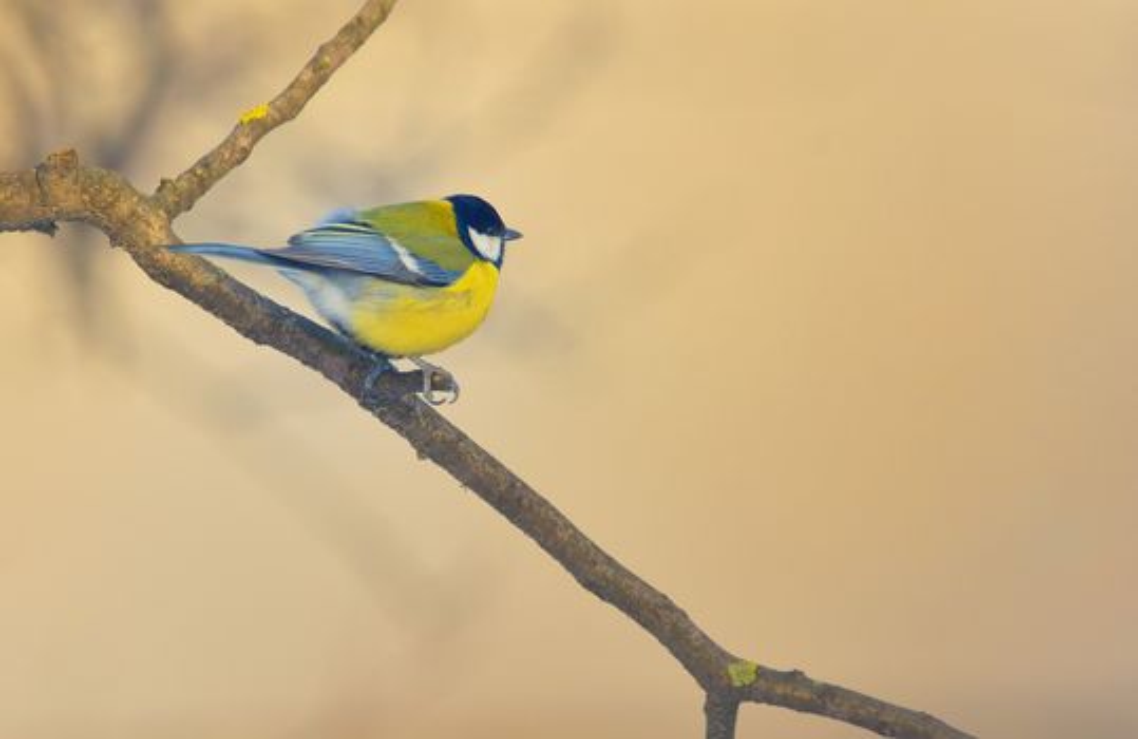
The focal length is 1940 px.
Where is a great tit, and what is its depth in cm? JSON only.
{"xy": [393, 275], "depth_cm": 73.5}
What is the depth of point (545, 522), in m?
0.669
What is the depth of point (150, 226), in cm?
62.5
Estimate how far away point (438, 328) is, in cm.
73.1
